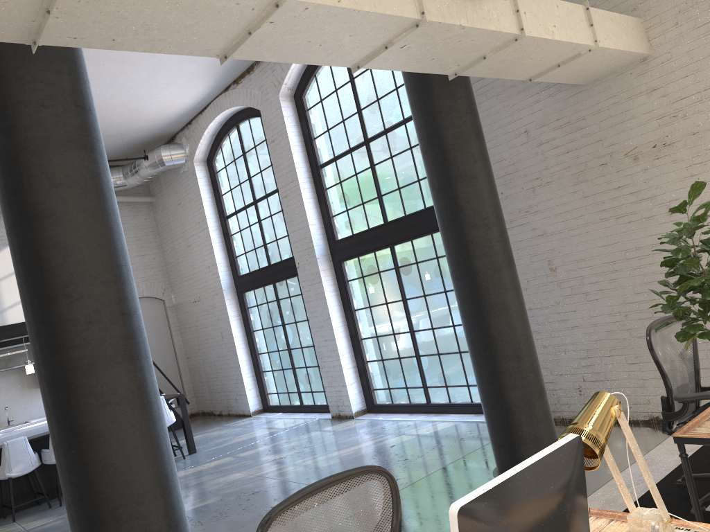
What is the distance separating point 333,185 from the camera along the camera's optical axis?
28.5 feet

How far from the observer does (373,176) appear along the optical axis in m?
8.00

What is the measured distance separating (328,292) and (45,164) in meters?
6.05

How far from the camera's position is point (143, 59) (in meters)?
8.24

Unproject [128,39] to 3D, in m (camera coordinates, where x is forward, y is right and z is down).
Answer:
(2.70, -0.99, -1.04)

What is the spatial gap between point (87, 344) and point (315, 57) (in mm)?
1907

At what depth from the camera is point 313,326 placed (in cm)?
907

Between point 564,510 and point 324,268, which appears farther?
point 324,268

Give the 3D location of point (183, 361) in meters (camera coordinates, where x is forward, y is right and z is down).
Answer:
(12.80, -3.57, 1.79)

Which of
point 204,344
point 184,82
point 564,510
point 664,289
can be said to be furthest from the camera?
point 204,344

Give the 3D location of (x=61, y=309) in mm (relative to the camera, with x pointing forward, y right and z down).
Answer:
(2834, -1354, 156)

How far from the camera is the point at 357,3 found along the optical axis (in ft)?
9.64

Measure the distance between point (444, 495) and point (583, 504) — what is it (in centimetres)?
345

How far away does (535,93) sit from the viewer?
5712 millimetres

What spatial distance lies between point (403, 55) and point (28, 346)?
30.5ft

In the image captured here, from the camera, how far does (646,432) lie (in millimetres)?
5165

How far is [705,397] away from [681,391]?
415 millimetres

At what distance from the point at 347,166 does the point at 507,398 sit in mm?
4592

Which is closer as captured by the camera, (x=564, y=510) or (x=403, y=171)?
(x=564, y=510)

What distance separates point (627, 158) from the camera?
5.16m

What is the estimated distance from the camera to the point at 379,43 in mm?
3396

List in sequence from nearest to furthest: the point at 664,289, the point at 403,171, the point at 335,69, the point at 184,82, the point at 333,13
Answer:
the point at 333,13 → the point at 664,289 → the point at 403,171 → the point at 335,69 → the point at 184,82

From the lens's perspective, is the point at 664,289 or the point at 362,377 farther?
the point at 362,377
